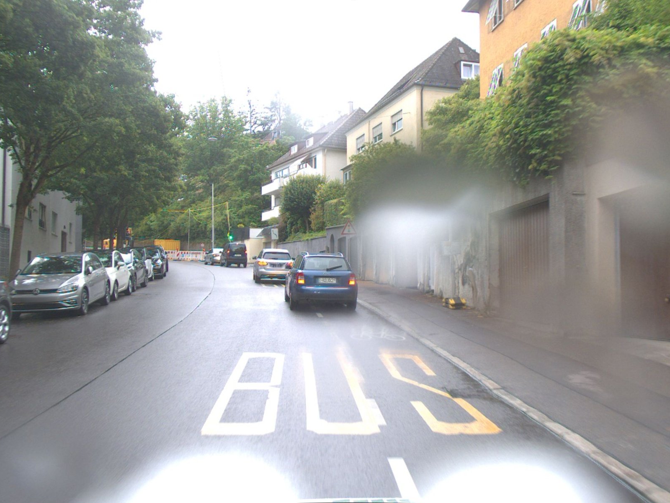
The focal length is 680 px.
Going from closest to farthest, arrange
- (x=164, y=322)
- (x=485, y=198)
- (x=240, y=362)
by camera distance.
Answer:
(x=240, y=362) → (x=164, y=322) → (x=485, y=198)

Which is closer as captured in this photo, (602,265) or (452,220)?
(602,265)

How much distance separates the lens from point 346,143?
2593 inches

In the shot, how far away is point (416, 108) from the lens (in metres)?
43.4

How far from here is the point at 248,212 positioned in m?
80.1

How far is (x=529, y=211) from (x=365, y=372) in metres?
6.84

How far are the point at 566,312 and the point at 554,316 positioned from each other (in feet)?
1.41

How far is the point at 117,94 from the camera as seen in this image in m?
20.1

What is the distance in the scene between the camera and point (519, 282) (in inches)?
573

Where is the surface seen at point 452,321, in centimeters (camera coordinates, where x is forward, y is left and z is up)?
(1456, -254, -144)

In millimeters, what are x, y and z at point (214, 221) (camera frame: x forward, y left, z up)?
(77343, 13753, 3269)

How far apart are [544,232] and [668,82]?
339 cm

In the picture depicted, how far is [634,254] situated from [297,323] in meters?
6.75

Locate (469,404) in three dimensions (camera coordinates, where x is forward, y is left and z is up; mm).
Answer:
(6864, -1372, -1487)

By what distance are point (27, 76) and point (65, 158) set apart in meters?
9.89

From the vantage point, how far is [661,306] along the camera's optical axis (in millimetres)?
10040

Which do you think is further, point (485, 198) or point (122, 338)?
point (485, 198)

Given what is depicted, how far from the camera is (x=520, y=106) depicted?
12.6 m

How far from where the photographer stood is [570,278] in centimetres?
1157

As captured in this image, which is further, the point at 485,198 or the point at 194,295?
the point at 194,295

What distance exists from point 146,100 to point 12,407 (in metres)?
15.4

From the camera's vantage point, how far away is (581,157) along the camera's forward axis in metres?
11.6

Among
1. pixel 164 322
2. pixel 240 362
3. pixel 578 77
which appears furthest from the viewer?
pixel 164 322
